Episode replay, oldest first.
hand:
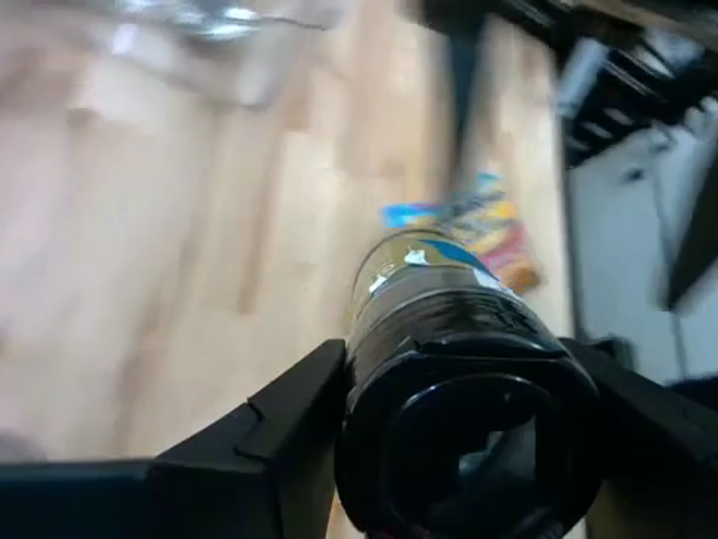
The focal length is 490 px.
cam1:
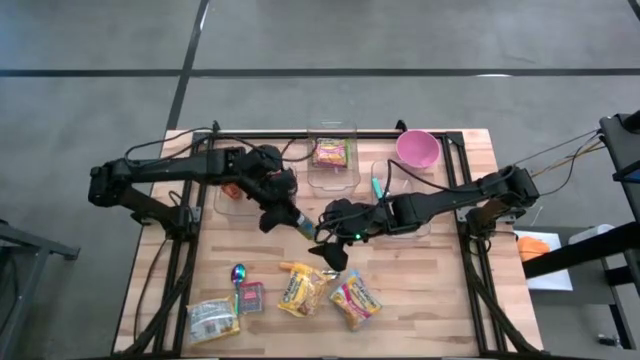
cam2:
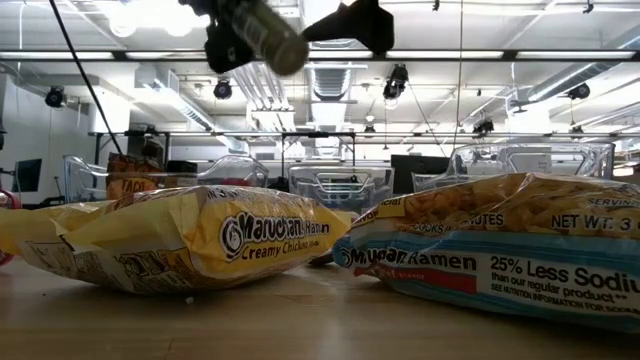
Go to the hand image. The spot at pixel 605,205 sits 81.5 inches from the camera.
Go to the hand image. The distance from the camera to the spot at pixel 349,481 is 3.0 inches.
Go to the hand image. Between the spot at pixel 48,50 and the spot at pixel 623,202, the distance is 91.4 inches.
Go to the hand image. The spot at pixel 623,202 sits 84.6 inches from the camera.
